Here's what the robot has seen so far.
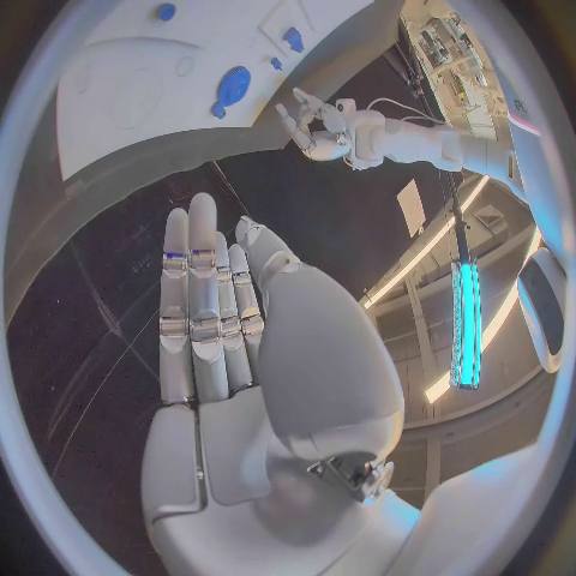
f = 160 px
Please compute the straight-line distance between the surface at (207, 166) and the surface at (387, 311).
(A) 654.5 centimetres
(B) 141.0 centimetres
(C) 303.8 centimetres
C
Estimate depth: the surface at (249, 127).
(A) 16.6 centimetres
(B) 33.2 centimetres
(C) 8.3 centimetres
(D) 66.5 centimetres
B
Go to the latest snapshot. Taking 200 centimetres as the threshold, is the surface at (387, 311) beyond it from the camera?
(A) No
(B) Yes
B
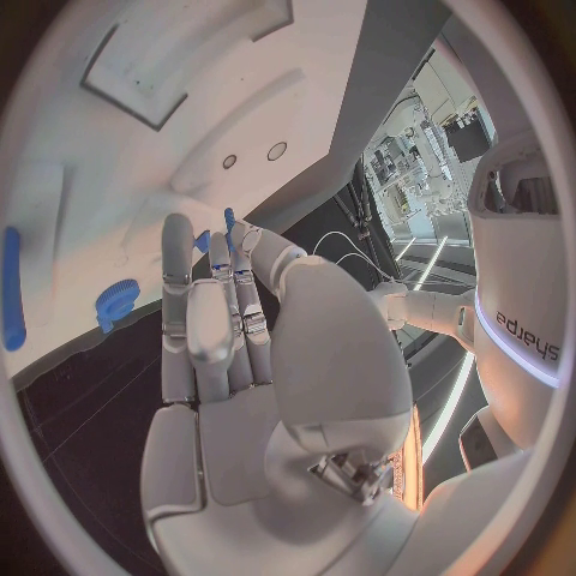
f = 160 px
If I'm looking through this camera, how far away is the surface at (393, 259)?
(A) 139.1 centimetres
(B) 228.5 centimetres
A
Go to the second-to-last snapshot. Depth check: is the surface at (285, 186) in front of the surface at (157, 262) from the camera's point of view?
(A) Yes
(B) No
B
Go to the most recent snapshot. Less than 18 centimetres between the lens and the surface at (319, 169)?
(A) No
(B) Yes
A
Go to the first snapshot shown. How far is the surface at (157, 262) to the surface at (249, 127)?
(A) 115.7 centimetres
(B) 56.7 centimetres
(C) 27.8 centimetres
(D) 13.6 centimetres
B
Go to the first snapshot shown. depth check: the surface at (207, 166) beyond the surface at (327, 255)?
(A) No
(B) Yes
A
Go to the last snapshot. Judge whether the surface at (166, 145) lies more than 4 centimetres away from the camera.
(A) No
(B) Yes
B
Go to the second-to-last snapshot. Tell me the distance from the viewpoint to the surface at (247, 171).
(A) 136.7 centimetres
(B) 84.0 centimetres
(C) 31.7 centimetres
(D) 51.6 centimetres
B
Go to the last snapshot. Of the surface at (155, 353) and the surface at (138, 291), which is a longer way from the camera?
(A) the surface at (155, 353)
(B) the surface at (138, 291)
A
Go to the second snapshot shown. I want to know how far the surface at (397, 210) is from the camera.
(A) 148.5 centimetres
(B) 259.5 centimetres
B
